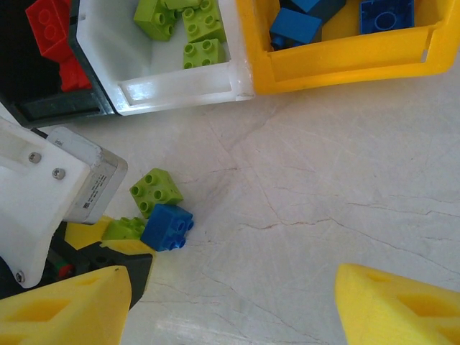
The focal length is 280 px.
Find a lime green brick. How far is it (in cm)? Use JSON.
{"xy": [155, 188], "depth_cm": 23.3}
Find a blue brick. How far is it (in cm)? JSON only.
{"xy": [168, 226], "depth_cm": 21.3}
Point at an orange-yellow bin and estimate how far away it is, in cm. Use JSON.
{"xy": [348, 57], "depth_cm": 17.4}
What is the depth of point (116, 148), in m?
0.279
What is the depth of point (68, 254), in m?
0.156
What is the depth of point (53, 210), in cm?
13.2
